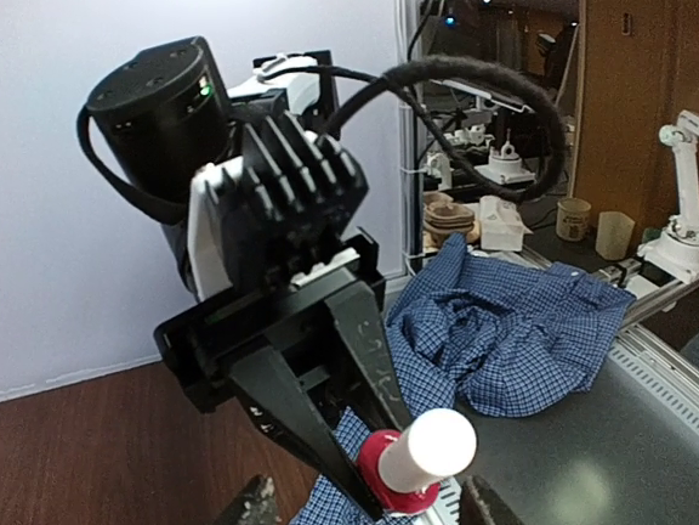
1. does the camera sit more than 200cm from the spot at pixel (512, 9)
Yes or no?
Yes.
